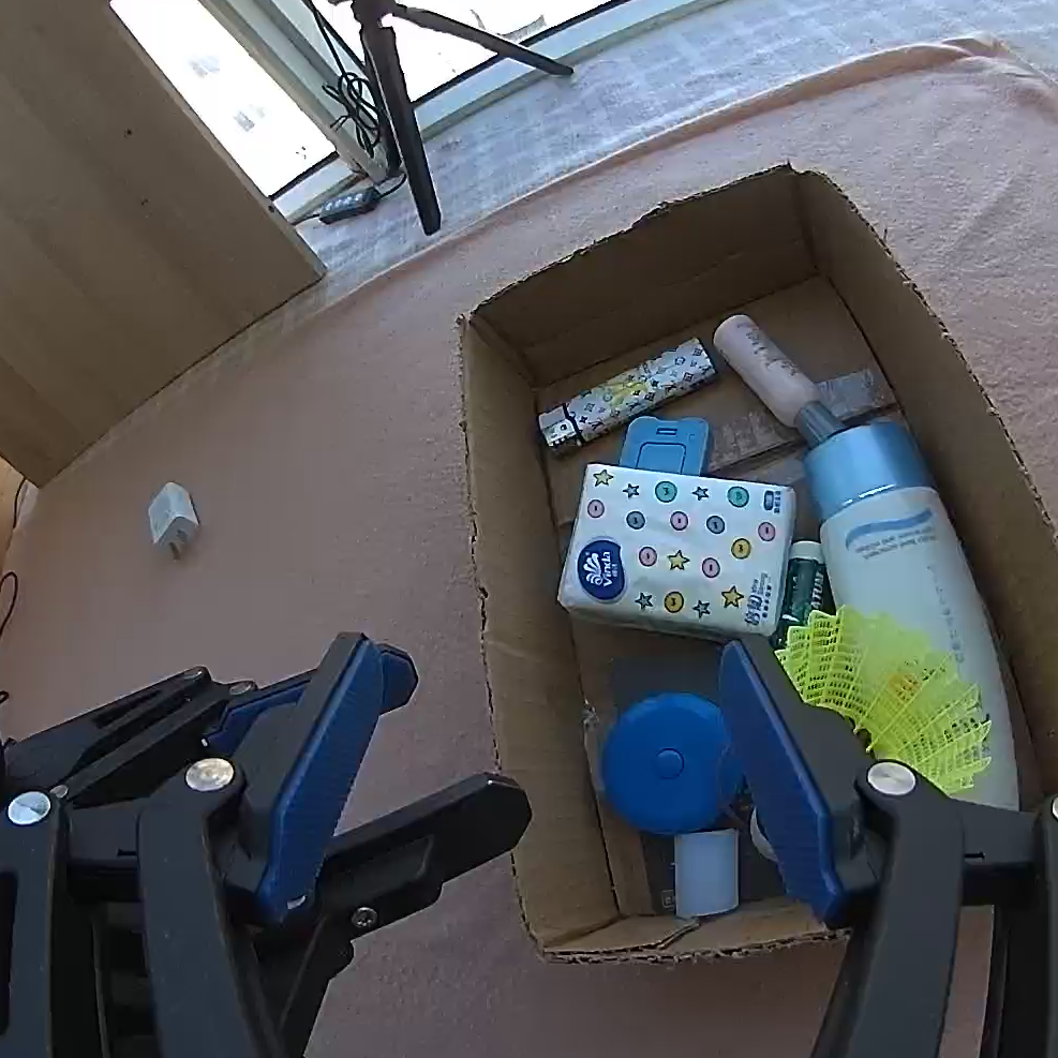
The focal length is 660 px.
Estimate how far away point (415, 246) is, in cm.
46.3
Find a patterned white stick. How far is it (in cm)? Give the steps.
Position in the image: (631, 401)
Opposite edges: (545, 437), (711, 355)
Apparent size = √((711 − 545)² + (437 − 355)²) = 185 px
Actual size ≈ 8.2 cm
Distance from the camera = focal length × actual size / apparent size = 660 × 8.2 / 185 = 29.3 cm
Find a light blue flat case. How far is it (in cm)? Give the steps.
Position in the image: (664, 449)
Opposite edges: (623, 441), (709, 447)
Apparent size = √((709 − 623)² + (447 − 441)²) = 86 px
Actual size ≈ 3.7 cm
Distance from the camera = focal length × actual size / apparent size = 660 × 3.7 / 86 = 28.4 cm
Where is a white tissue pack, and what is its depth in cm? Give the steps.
Position in the image: (680, 551)
Opposite edges: (570, 540), (785, 565)
Apparent size = √((785 − 570)² + (565 − 540)²) = 216 px
Actual size ≈ 7.4 cm
Distance from the camera = focal length × actual size / apparent size = 660 × 7.4 / 216 = 22.6 cm
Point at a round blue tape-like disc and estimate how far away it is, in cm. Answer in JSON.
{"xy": [669, 760], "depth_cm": 20.3}
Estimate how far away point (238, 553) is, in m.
0.399
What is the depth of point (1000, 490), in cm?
16.5
